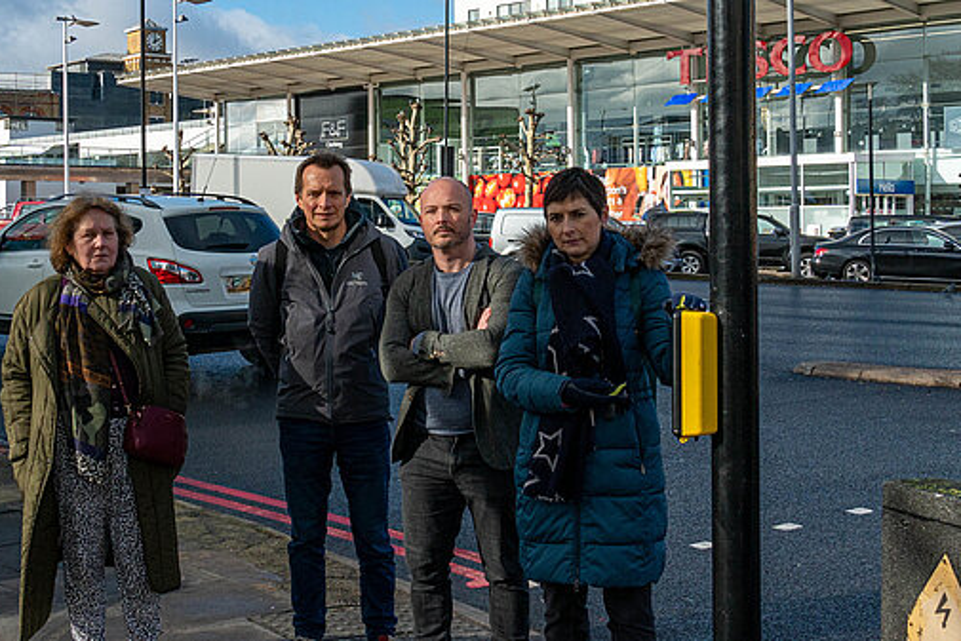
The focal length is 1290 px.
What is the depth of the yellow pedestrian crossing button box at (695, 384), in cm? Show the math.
Edge pixels: (695, 309), (694, 438)
Real size ≈ 35.0 cm
Size in pixels = sqrt((695 - 694)^2 + (438 - 309)^2) = 129 px
Depth = focal length * real size / size in pixels = 1290 * 35.0 / 129 = 350.0 cm
